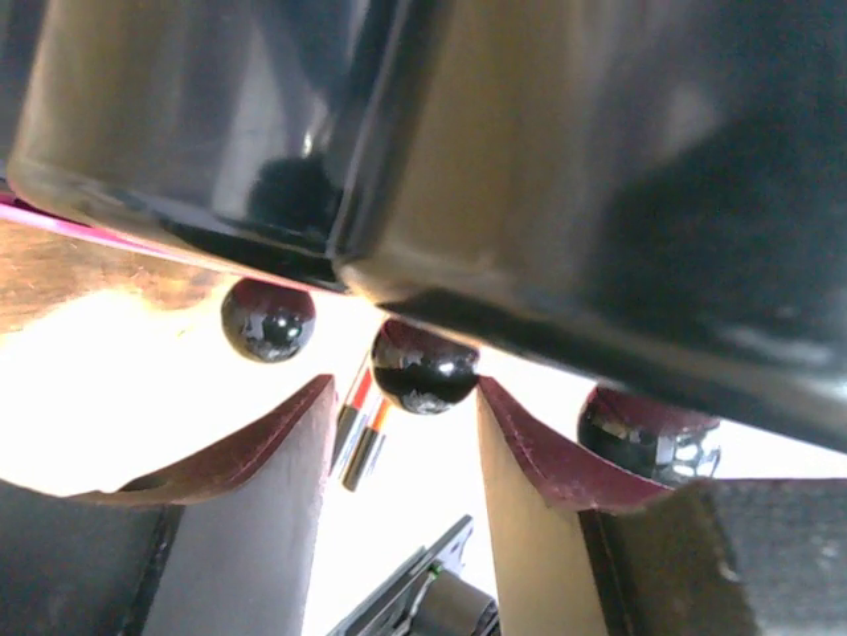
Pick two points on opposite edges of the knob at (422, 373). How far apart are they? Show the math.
Real span ≈ 2.7 cm
Edges: (370, 354), (469, 391)
Span in the image = √((469 − 370)² + (391 − 354)²) = 106 px
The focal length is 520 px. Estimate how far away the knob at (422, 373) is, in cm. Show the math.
Depth = focal length × real span ÷ span in the image = 520 × 2.7 ÷ 106 = 13.2 cm
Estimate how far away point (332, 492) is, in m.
0.294
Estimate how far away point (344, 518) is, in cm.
31.4
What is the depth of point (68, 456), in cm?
15.9
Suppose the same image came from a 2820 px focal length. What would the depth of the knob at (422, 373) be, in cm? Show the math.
Depth = focal length × real span ÷ span in the image = 2820 × 2.7 ÷ 106 = 71.8 cm
